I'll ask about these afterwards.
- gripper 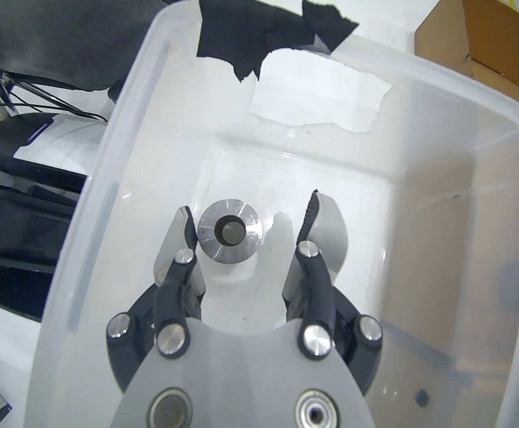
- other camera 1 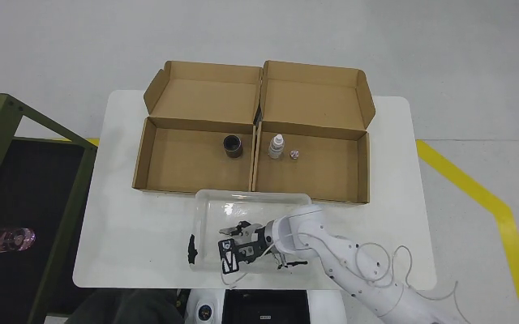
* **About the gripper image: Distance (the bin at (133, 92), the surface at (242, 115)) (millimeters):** 83
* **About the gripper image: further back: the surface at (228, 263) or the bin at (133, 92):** surface at (228, 263)
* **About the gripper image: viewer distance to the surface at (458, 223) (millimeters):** 110
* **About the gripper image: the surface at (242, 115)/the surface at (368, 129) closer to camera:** surface at (368, 129)
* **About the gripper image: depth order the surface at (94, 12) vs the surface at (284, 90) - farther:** surface at (94, 12)
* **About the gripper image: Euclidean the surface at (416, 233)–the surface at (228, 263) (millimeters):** 143
